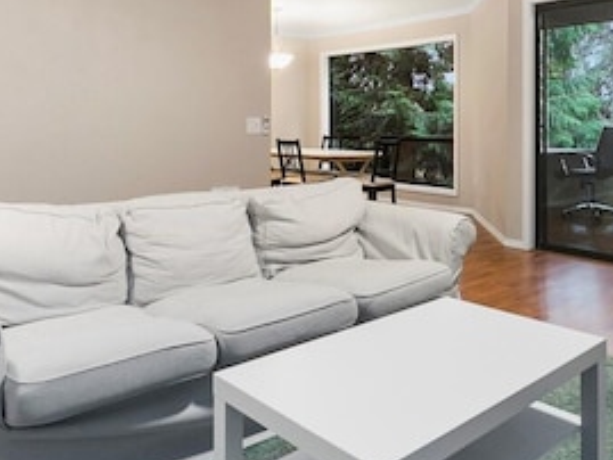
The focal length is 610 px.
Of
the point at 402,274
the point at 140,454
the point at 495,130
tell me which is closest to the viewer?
the point at 140,454

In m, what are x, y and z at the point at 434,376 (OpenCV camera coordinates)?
(0.33, 0.36, 1.60)

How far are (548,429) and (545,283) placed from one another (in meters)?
2.49

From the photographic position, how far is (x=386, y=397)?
150 centimetres

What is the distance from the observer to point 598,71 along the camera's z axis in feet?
14.9

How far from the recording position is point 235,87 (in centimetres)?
466

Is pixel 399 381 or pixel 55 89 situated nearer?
pixel 399 381

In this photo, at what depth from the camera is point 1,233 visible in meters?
2.21

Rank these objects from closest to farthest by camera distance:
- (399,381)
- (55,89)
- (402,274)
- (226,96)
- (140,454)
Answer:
(399,381) < (140,454) < (402,274) < (55,89) < (226,96)

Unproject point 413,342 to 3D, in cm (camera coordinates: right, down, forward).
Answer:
(32, 32, 184)

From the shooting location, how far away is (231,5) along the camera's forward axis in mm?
4528

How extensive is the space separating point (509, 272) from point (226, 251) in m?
2.52

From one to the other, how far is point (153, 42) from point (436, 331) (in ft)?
10.3

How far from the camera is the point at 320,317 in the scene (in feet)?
7.54

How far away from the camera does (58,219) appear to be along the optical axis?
7.75 feet

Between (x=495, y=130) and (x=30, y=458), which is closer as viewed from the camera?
(x=30, y=458)

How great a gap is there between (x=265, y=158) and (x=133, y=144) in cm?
111

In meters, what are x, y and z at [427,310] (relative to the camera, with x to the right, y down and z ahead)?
(0.42, 0.26, 2.14)

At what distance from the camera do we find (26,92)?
3.78 m

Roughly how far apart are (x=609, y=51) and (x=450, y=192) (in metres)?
3.04

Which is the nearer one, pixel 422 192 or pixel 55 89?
pixel 55 89

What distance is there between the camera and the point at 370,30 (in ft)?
25.6

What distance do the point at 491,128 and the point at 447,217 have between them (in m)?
3.38
